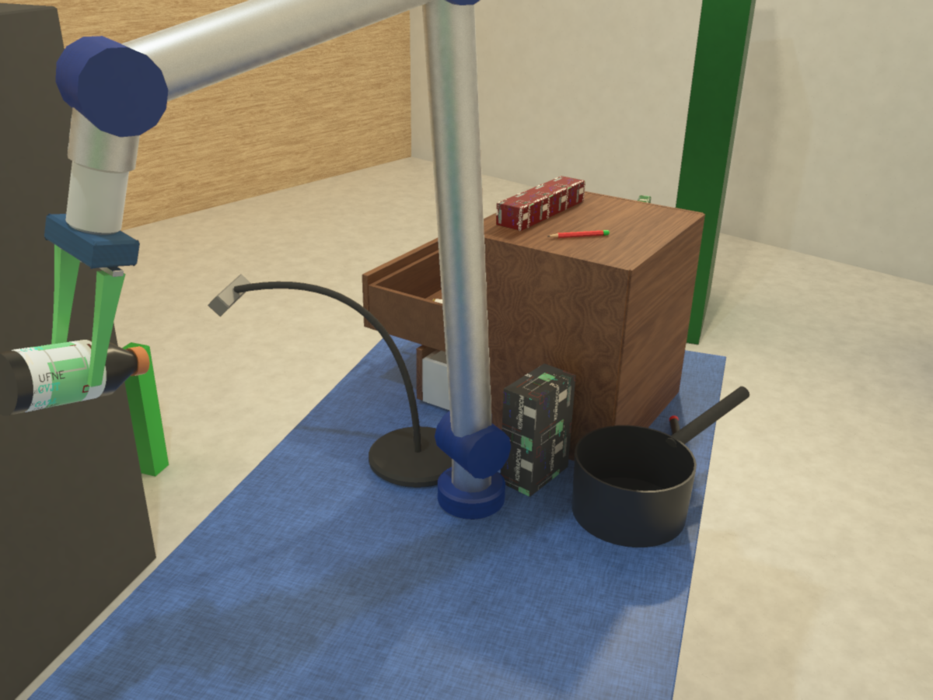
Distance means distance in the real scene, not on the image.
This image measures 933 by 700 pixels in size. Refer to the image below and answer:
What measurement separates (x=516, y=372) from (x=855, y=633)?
1282 millimetres

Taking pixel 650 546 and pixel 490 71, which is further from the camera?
pixel 490 71

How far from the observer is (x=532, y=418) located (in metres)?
1.242

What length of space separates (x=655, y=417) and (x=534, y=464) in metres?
0.322

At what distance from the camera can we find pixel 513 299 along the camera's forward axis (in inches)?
52.56

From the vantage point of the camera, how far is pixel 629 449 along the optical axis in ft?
4.339

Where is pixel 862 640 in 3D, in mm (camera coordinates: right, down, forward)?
(942, 691, 2071)

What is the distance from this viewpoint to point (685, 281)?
57.05 inches

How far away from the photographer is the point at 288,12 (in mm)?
826

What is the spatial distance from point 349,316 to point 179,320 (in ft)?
2.285

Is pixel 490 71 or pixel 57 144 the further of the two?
pixel 490 71

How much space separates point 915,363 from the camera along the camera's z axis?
3371mm

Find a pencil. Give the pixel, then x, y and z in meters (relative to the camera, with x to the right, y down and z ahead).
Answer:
[581, 234], at (0.175, -0.176, 1.328)

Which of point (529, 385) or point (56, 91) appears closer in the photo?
point (529, 385)

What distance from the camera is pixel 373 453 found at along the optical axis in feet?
4.485

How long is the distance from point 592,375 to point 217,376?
217.1cm

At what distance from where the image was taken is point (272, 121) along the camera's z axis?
509.3cm

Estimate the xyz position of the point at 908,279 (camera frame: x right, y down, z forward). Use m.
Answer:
(2.111, -0.336, 4.158)

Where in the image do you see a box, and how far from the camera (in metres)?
[539, 203], 1.375 metres
